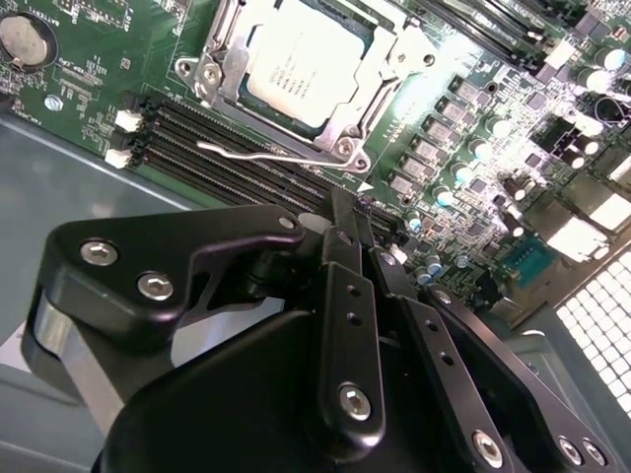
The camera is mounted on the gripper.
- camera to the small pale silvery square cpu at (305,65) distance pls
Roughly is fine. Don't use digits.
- Seventeen centimetres.
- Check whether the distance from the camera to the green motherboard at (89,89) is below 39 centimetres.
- Yes.
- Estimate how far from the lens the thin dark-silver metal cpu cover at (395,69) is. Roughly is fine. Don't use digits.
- Seventeen centimetres.
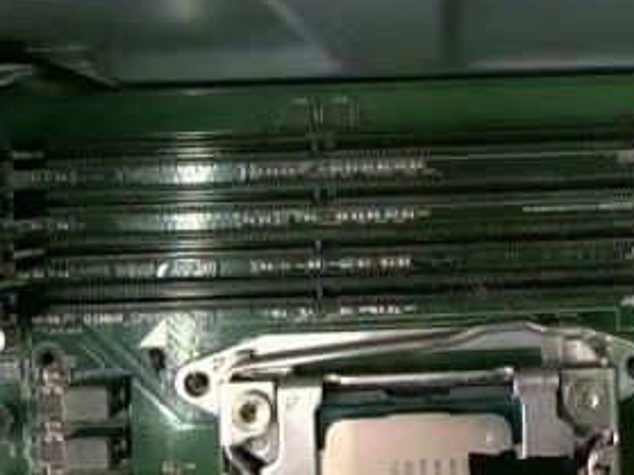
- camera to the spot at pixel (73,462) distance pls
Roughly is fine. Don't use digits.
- Twenty centimetres.
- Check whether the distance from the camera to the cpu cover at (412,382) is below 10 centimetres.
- No.
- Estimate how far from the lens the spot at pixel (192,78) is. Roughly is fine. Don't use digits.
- Twenty centimetres.
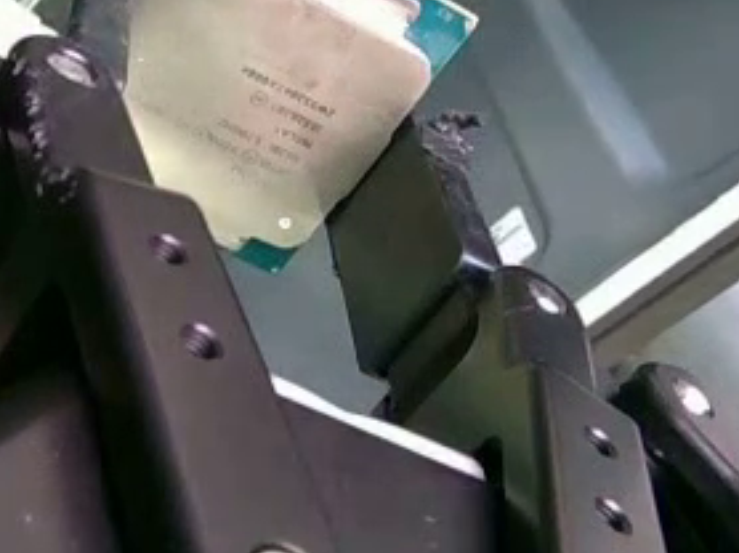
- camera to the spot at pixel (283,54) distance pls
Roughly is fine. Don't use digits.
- Fourteen centimetres.
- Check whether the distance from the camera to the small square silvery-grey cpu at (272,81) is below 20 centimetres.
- Yes.
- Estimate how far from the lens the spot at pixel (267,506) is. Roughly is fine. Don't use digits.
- Seven centimetres.
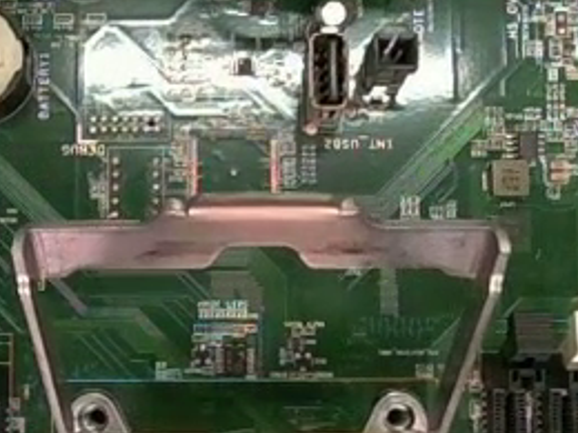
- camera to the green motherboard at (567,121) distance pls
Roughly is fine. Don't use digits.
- Seventeen centimetres.
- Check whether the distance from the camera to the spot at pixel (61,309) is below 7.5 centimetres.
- No.
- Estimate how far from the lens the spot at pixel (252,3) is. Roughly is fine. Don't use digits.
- Seventeen centimetres.
